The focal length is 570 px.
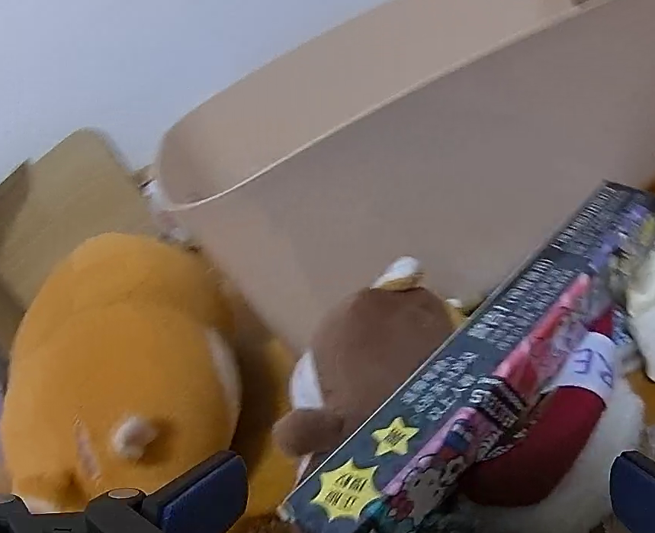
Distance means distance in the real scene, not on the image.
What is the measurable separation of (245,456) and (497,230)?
158mm

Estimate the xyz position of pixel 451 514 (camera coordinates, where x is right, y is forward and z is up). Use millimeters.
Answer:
(33, 145, -69)

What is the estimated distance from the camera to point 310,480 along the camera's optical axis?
0.141m

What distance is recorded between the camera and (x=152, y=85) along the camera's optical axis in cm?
51.2

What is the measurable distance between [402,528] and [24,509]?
9.3 cm

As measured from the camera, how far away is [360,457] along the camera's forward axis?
14.1 centimetres

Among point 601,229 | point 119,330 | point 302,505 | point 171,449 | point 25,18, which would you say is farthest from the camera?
point 25,18

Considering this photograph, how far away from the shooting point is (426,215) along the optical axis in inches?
8.77

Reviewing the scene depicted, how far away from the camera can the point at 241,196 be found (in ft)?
0.651

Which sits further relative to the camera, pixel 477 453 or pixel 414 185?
pixel 414 185

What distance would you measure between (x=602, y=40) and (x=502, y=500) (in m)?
0.186

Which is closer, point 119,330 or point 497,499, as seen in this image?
point 497,499

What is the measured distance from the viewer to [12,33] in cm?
44.8

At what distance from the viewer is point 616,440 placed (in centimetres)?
14.9

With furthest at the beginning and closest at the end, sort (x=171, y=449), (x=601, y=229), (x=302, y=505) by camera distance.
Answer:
1. (x=171, y=449)
2. (x=601, y=229)
3. (x=302, y=505)

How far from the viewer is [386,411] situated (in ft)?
0.491

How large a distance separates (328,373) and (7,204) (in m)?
0.423

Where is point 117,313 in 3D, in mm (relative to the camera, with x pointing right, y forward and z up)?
(-91, 232, -18)

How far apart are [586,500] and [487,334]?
0.057m

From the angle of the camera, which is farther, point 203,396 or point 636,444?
point 203,396

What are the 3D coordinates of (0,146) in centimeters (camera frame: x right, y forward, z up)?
(-32.6, 48.7, 12.3)

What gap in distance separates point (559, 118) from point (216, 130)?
229 mm

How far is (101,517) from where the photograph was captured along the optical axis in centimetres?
8.6
